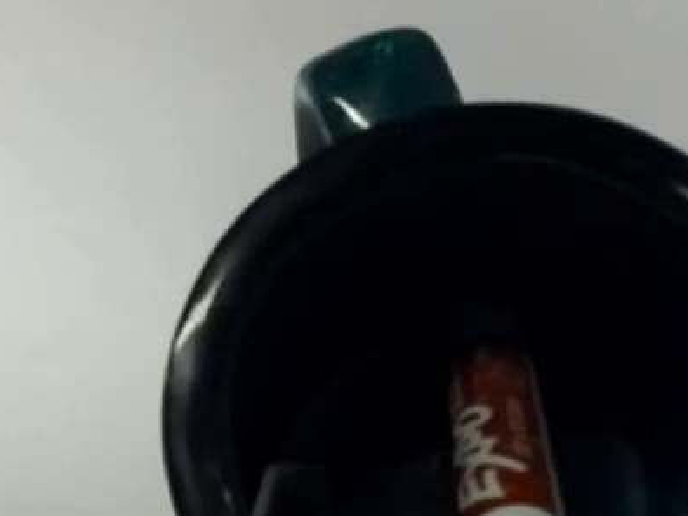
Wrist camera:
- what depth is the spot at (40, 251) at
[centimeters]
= 29.5
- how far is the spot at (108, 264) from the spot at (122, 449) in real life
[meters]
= 0.043
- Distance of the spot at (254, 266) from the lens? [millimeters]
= 197
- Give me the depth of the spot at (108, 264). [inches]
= 11.6
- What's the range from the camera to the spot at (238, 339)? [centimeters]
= 19.5
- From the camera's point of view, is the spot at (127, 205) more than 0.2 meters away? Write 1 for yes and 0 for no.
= 1
